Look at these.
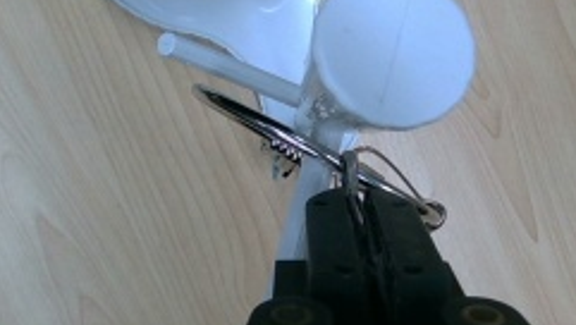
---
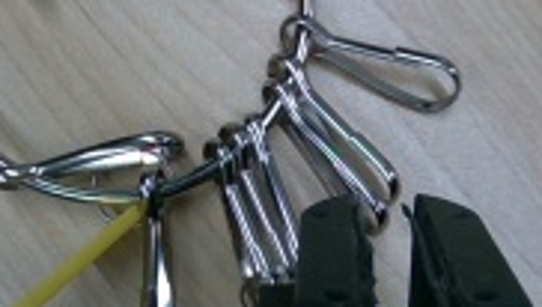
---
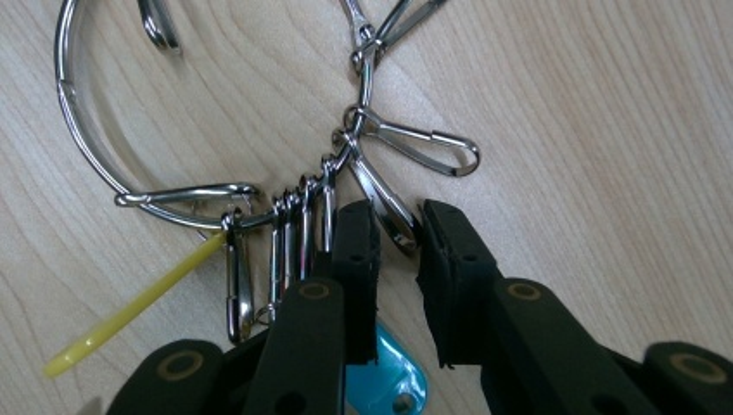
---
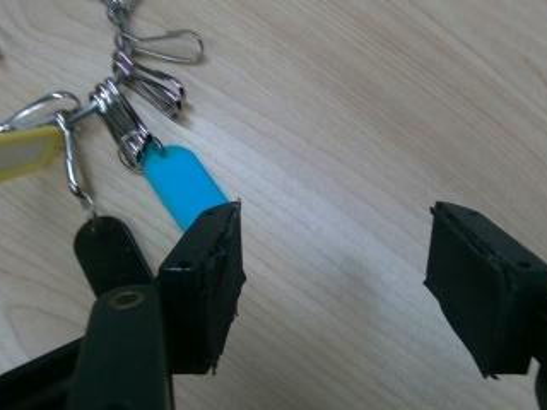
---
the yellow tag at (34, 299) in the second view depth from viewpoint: 5.4 in
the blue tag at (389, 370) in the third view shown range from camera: 4.4 in
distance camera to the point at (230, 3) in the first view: 12.2 in
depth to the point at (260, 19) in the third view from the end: 5.6 in
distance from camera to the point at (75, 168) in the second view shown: 5.5 in
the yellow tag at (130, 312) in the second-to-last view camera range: 4.2 in
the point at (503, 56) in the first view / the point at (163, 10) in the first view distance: 8.1 in
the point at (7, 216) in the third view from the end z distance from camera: 5.5 in
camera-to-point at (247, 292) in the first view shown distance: 12.7 in
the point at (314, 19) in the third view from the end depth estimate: 5.6 in
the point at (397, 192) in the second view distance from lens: 5.4 in
